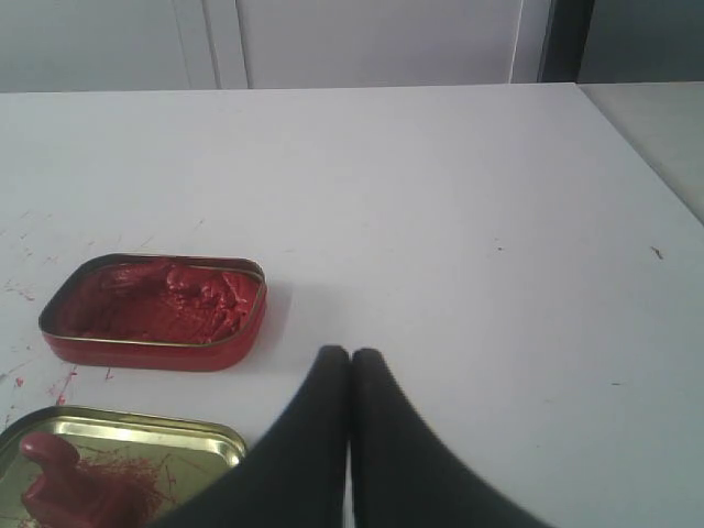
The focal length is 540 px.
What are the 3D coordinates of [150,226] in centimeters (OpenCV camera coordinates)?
(-16.5, -1.3, 44.8)

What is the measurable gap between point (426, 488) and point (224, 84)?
2.849 ft

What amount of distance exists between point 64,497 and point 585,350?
0.931 feet

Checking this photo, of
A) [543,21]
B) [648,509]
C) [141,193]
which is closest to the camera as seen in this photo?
[648,509]

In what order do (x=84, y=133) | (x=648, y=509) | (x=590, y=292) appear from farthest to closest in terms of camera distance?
1. (x=84, y=133)
2. (x=590, y=292)
3. (x=648, y=509)

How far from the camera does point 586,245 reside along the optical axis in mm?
404

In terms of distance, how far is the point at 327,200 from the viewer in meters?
0.47

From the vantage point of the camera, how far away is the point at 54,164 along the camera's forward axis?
0.54m

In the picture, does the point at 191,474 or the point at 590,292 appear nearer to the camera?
the point at 191,474

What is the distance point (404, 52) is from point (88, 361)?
65.3 cm

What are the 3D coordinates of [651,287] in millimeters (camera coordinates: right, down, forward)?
(201, 30, 365)

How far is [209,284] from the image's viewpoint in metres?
0.37

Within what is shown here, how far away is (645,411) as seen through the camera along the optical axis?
0.29m

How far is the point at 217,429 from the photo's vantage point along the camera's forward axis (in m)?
0.28

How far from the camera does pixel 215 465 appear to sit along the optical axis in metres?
0.27

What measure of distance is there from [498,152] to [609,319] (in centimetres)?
22.7

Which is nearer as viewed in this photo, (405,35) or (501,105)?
(501,105)

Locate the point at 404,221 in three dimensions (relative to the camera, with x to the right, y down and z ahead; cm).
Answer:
(4.4, -1.7, 44.0)

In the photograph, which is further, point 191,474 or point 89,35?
point 89,35

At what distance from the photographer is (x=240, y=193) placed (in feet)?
1.59

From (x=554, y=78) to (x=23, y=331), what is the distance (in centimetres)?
75.7

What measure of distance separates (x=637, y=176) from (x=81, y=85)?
2.676 feet

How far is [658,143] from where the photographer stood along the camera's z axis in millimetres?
534
